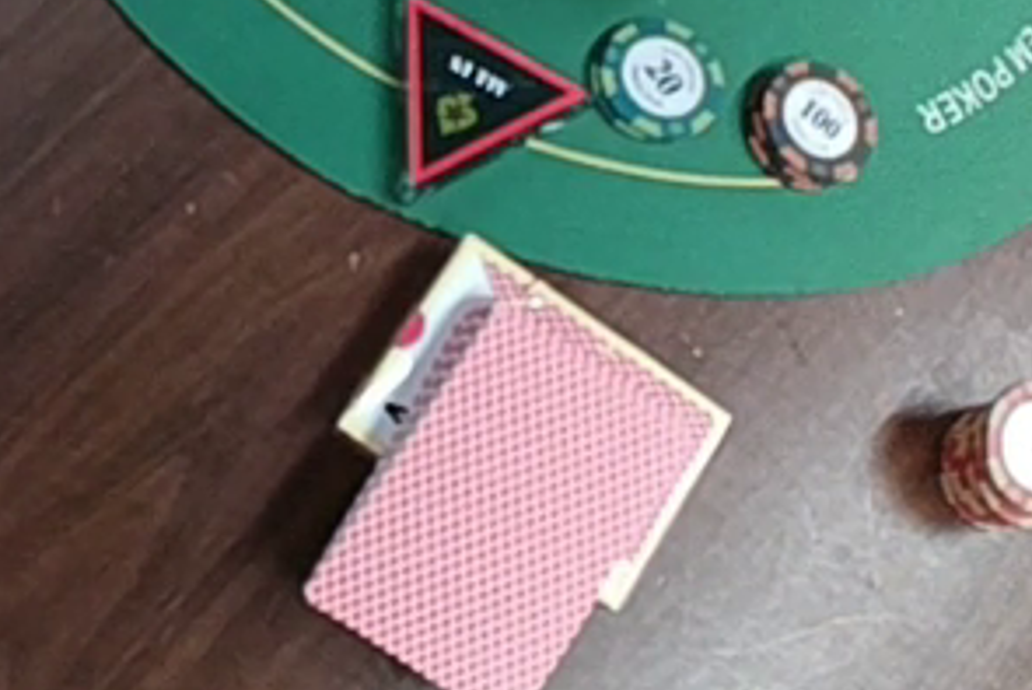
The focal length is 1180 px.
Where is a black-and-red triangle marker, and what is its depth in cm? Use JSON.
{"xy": [481, 96], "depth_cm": 33.7}
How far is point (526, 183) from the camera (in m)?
0.35
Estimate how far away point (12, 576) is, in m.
0.31
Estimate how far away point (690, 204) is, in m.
0.35
